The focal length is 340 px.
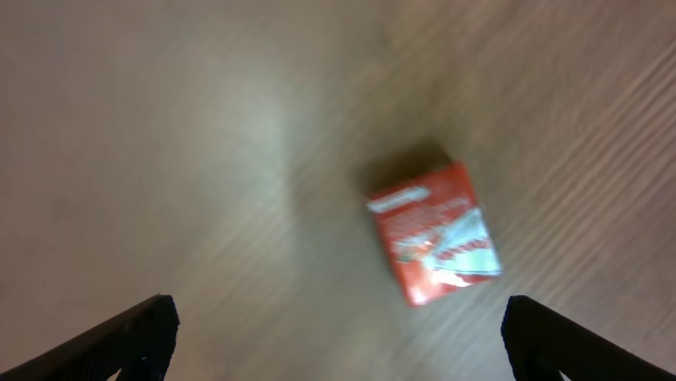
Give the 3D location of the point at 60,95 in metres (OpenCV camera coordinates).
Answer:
(-0.193, -0.066, 0.239)

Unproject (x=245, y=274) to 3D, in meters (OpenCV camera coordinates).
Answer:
(-0.069, 0.066, 0.265)

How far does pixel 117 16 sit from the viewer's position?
0.758 feet

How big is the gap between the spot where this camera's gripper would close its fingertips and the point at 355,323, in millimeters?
194

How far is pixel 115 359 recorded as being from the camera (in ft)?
0.234

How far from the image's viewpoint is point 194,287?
265 mm

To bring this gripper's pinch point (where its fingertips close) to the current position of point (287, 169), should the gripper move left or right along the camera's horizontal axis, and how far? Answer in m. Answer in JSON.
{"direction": "left", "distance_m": 0.034}

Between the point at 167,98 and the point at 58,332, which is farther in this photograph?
the point at 58,332

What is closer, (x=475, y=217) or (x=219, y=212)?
(x=475, y=217)

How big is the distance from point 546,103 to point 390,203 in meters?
0.138

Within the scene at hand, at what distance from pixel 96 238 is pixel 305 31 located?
0.218 metres

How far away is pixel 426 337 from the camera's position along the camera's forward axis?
27.8 cm

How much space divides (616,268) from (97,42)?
16.66 inches

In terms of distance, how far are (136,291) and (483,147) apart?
0.286 meters

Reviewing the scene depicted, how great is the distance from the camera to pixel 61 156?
24.6cm

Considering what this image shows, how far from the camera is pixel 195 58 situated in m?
0.237

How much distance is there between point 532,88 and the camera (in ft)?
0.807

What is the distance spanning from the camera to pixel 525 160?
255 millimetres

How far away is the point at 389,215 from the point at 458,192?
0.163 feet

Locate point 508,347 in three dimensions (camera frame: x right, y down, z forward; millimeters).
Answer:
(47, 43, 91)

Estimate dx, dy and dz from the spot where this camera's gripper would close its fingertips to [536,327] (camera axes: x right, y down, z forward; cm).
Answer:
(4.7, -0.3, -1.6)

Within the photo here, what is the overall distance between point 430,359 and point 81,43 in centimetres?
35.2

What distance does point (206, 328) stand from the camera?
0.272 m

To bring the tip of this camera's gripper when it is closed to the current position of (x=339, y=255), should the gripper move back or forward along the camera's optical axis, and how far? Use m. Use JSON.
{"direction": "forward", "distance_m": 0.169}
